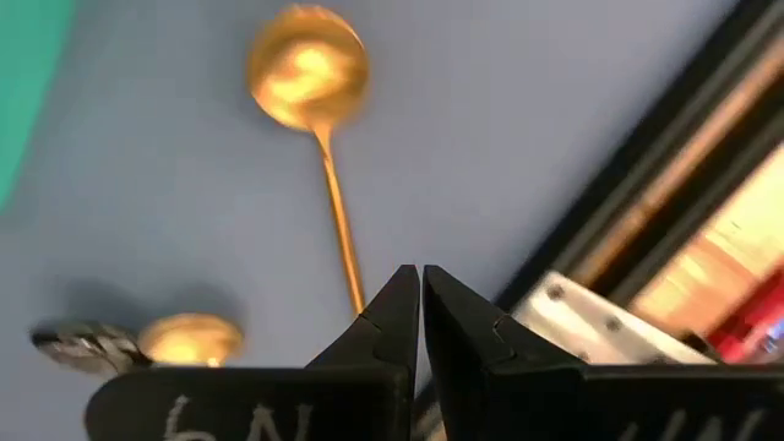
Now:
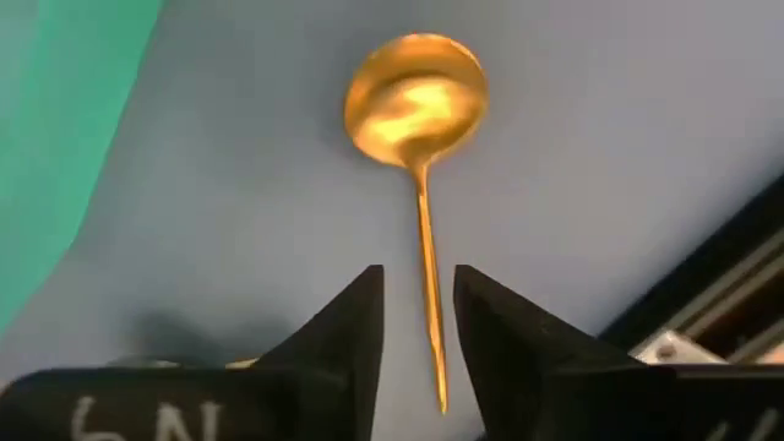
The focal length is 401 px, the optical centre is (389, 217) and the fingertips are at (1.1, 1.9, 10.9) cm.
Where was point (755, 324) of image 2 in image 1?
[625, 263]
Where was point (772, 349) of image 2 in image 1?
[644, 290]
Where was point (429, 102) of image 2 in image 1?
[318, 67]
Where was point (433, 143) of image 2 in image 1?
[329, 104]
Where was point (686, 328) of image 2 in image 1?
[570, 271]
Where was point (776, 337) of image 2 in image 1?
[645, 276]
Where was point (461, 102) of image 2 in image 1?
[346, 67]
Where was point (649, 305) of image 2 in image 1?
[539, 252]
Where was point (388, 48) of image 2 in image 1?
[276, 19]
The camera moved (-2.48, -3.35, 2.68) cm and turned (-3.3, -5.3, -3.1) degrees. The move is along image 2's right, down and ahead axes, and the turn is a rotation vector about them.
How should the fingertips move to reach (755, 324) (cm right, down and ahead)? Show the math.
Match in image 1: (625, 263)
Lens distortion: small
With the camera's turn undone = (625, 263) rotated by (3.3, 5.3, 3.1) degrees = (674, 256)
Shift in x = 674 - 755 = -81 px
Pixels from centre = 674 - 389 = 285 px
Depth = (focal length · move right - pixels from centre · move ahead) / shift = (401 · (-2.48) - 285 · 2.68) / (-81) = (-994.48 - 763.8) / (-81) = -1758.28 / (-81) = 21.7 cm
Right of the camera ≈ 20.1 cm
Down from the camera ≈ 5.9 cm
Offset = (right, down, depth) - fingertips = (20.1, 5.9, 21.7) - (1.1, 1.9, 10.9) = (19.0, 4.0, 10.8) cm
Between the fingers? no
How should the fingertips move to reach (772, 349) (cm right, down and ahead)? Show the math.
Match in image 1: (644, 290)
Lens distortion: small
With the camera's turn undone = (644, 290) rotated by (3.3, 5.3, 3.1) degrees = (692, 286)
Shift in x = 692 - 772 = -80 px
Pixels from centre = 692 - 389 = 303 px
Depth = (focal length · move right - pixels from centre · move ahead) / shift = (401 · (-2.48) - 303 · 2.68) / (-80) = (-994.48 - 812.04) / (-80) = -1806.52 / (-80) = 22.6 cm
Right of the camera ≈ 21.9 cm
Down from the camera ≈ 7.6 cm
Offset = (right, down, depth) - fingertips = (21.9, 7.6, 22.6) - (1.1, 1.9, 10.9) = (20.8, 5.7, 11.7) cm
Between the fingers? no
